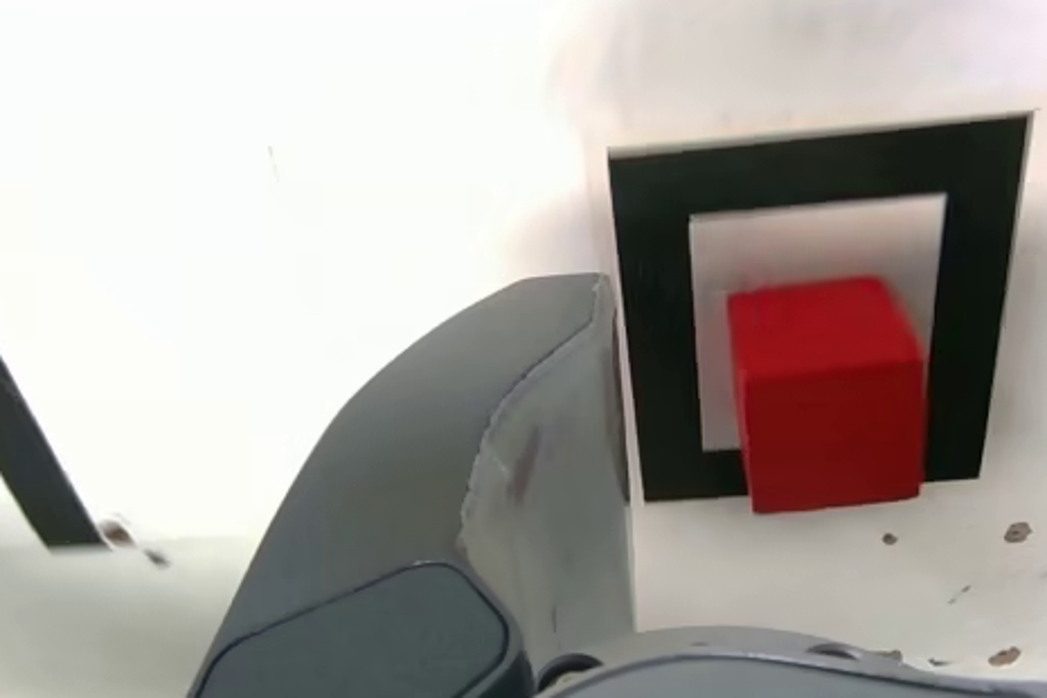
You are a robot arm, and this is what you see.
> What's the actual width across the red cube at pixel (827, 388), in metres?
Close to 0.04 m.
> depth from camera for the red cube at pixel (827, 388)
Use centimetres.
About 19 cm from the camera.
